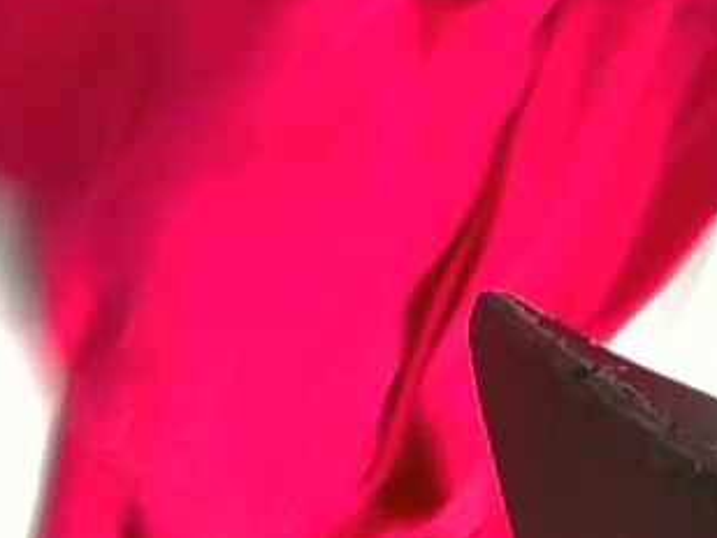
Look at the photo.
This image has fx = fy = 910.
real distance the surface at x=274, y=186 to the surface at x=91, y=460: 7 centimetres
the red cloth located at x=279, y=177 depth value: 18 centimetres
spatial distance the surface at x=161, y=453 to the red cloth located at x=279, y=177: 6 centimetres
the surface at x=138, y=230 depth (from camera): 16 centimetres
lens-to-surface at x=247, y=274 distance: 19 centimetres
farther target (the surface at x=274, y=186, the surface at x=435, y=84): the surface at x=435, y=84
